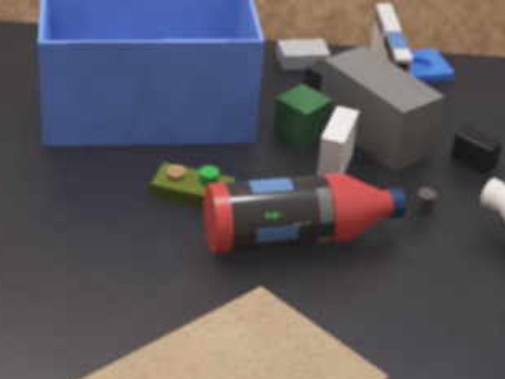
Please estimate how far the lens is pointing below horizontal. 37°
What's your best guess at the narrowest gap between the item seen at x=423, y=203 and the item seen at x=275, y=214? 0.033 m
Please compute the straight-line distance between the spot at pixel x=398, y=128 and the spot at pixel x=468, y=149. 0.092 m
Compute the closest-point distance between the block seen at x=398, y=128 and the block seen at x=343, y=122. 0.017 m
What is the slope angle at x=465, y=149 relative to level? 89°
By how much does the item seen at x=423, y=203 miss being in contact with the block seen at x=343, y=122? 0.085 m
